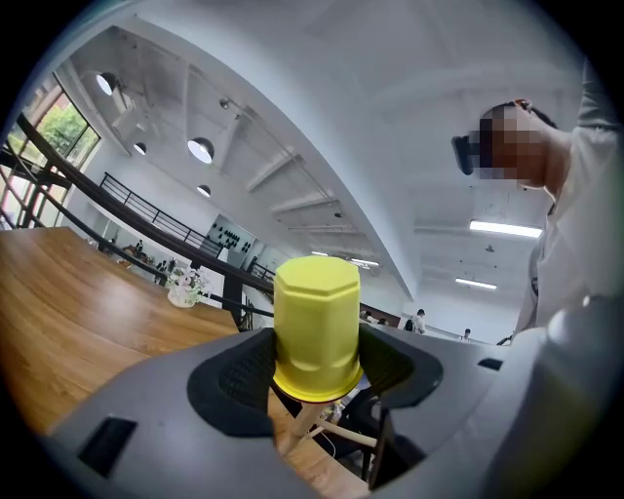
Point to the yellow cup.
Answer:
(315, 327)

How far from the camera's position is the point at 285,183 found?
457.1 centimetres

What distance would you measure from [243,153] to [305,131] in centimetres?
394.0

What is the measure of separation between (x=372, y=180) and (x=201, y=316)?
2.266 meters

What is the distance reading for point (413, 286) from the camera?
13.308 ft

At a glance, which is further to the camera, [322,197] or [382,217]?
[322,197]

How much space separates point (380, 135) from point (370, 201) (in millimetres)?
1136

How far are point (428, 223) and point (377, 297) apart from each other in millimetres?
3592

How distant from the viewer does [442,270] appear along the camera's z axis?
401.3cm

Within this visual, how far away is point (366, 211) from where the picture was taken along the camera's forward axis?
1776 millimetres

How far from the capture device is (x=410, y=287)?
12.401 ft

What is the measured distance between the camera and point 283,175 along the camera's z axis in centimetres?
423.1

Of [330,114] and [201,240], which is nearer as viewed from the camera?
[330,114]

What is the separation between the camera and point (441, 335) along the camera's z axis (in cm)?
335.7

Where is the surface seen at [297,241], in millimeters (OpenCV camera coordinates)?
(-868, -492, 7815)

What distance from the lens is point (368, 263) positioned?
5470mm

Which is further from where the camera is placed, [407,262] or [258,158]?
[258,158]

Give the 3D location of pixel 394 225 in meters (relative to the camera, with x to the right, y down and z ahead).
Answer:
(1.468, -0.454, 2.476)
